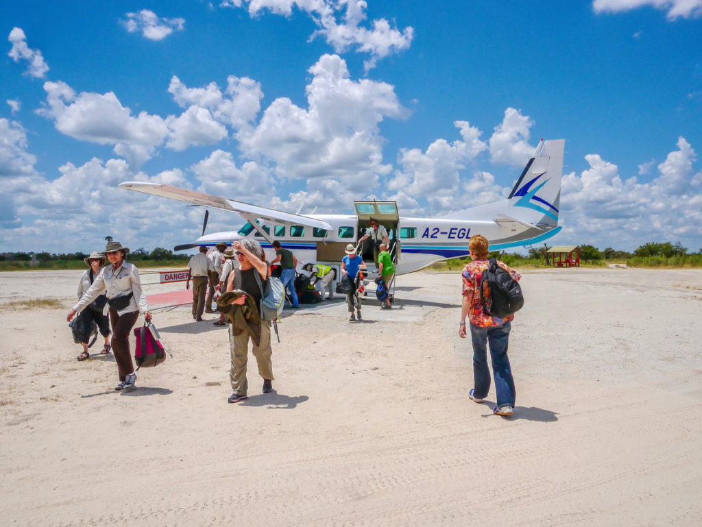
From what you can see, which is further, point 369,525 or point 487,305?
point 487,305

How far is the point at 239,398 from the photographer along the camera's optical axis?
16.7 ft

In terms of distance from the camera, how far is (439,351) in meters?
7.62

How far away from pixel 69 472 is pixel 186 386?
224 centimetres

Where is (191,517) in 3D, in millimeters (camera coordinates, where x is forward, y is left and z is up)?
(2881, 1018, -1625)

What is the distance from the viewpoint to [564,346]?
7.92 m

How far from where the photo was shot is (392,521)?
282 cm

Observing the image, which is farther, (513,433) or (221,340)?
(221,340)

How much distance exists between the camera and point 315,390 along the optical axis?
5.58 m

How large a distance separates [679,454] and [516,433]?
49.4 inches

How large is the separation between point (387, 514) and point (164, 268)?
41.4 m

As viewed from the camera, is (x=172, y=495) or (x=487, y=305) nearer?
(x=172, y=495)

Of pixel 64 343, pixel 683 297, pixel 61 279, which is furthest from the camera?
pixel 61 279

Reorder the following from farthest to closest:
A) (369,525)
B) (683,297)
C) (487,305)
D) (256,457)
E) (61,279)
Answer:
1. (61,279)
2. (683,297)
3. (487,305)
4. (256,457)
5. (369,525)

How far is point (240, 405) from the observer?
5012mm

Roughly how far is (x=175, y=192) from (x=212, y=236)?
15.7 feet

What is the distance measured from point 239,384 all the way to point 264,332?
633mm

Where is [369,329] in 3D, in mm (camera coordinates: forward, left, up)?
(9594, -386, -1400)

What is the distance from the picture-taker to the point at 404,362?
6871mm

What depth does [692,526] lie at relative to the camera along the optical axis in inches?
107

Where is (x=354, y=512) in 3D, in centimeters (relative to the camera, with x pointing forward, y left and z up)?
(292, -2, -161)

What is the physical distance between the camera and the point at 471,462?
3.61 m

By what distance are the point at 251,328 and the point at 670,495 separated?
395 cm
